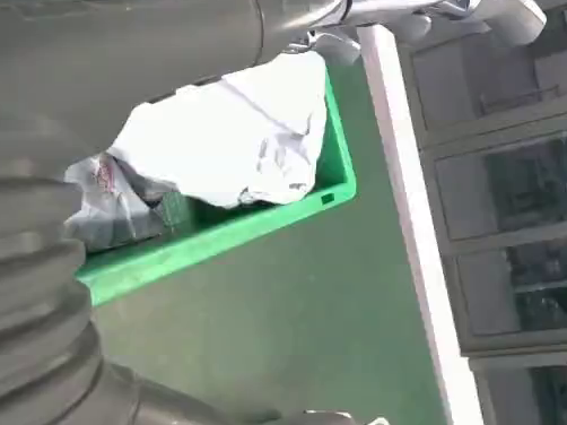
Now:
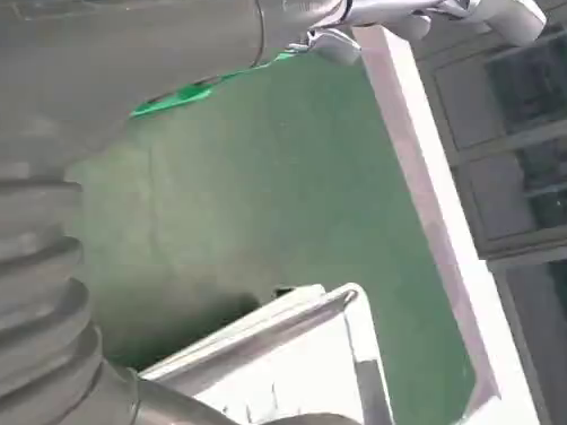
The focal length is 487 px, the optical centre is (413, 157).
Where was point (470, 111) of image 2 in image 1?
[466, 203]
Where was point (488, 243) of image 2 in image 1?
[472, 340]
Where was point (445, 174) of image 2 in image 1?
[436, 265]
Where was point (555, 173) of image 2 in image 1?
[542, 270]
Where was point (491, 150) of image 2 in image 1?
[484, 244]
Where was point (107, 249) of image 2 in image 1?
[164, 372]
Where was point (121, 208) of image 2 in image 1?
[179, 330]
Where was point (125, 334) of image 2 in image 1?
out of view
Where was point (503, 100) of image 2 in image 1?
[499, 196]
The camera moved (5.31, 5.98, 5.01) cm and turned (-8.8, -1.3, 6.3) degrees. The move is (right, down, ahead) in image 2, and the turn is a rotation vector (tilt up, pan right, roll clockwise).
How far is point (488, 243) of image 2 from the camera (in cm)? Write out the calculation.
In image 1: (472, 340)
Lens distortion: small
Corrected for the turn = (472, 340) rotated by (8.8, 1.3, -6.3) degrees = (495, 252)
Shift in y = 252 - 243 = 9 px, too small to triangulate
Depth: about 293.2 cm
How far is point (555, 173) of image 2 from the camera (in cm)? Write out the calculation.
In image 1: (542, 270)
Lens distortion: small
Corrected for the turn = (542, 270) rotated by (8.8, 1.3, -6.3) degrees = (558, 179)
Shift in y = 179 - 173 = 6 px, too small to triangulate
Depth: about 275.1 cm
